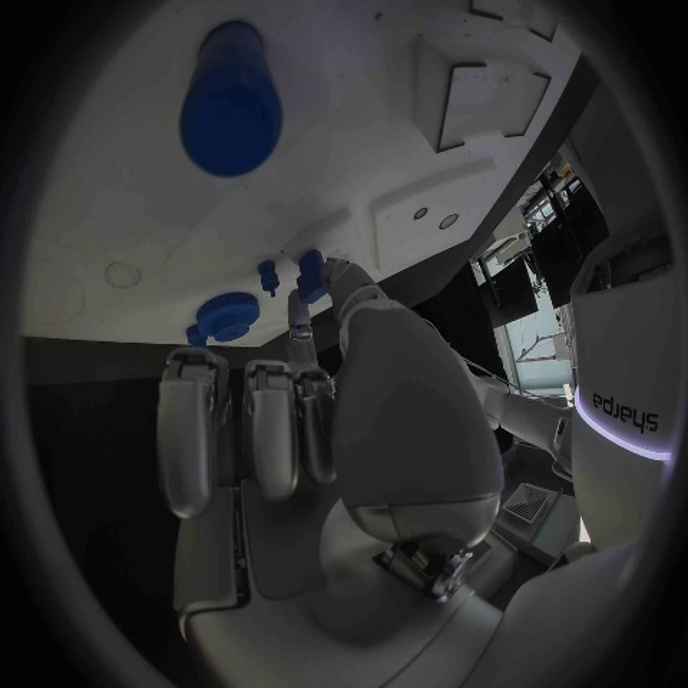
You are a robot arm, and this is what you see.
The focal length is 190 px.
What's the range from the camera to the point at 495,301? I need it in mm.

around 1219 mm

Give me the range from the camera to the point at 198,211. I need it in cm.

around 6.8 cm

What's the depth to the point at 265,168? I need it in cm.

around 7.1 cm

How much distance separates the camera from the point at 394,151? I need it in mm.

around 85 mm

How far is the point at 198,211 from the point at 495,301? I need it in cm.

around 174.7 cm

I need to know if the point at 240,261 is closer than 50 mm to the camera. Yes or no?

no

